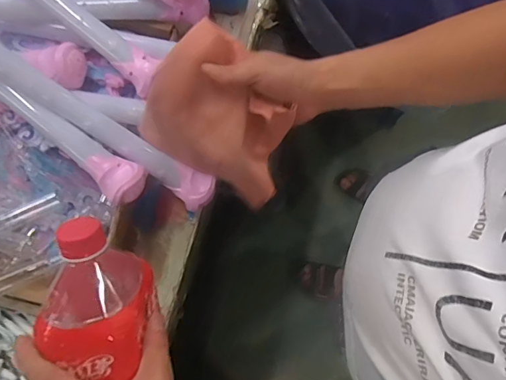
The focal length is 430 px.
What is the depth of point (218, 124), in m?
0.373
